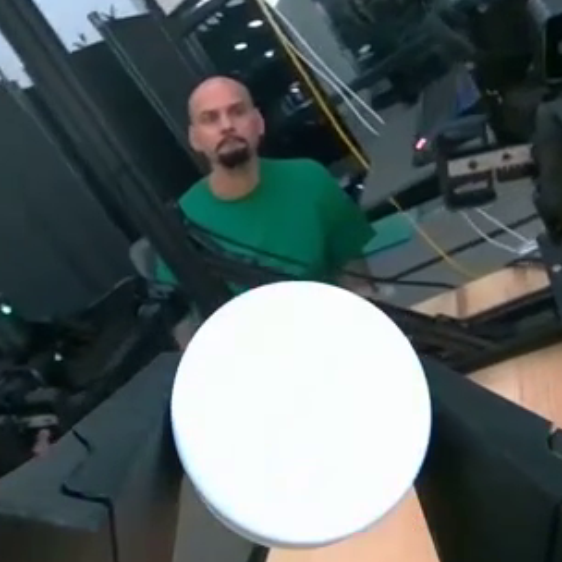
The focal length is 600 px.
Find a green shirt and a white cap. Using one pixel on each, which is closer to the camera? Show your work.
Green shirt: pixel (294, 228), depth ≈ 141.4 cm
White cap: pixel (302, 403), depth ≈ 8.1 cm
Compare the depths: 8.1 < 141.4
Closer: white cap
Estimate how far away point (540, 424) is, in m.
0.077
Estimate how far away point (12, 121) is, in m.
2.415
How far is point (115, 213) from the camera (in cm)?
261.3
